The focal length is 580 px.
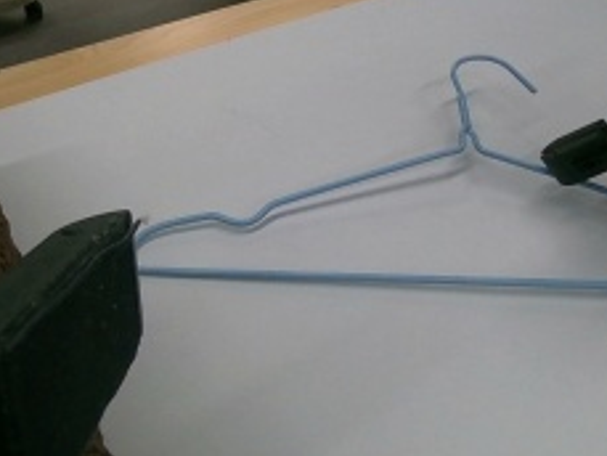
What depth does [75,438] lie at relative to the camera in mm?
77

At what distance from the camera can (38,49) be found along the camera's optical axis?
1.606m

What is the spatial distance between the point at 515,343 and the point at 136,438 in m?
0.182

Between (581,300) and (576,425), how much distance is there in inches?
2.87

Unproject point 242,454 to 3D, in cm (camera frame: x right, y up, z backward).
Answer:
(-2.5, -9.5, -24.6)

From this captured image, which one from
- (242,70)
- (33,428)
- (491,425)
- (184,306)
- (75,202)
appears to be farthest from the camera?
(242,70)

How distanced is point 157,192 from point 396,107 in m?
0.185

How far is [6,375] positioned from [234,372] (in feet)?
0.709

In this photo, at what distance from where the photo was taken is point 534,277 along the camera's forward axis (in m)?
0.313

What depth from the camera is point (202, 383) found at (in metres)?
0.269

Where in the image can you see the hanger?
(380, 226)

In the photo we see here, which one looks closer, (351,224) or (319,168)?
(351,224)

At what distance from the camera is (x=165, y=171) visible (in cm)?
37.1

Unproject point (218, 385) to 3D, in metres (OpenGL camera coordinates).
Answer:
(-0.039, -0.072, -0.267)

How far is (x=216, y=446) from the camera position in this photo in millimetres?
248

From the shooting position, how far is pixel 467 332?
28.8 cm

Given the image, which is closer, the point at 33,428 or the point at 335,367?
the point at 33,428

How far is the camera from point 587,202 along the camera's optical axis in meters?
0.354
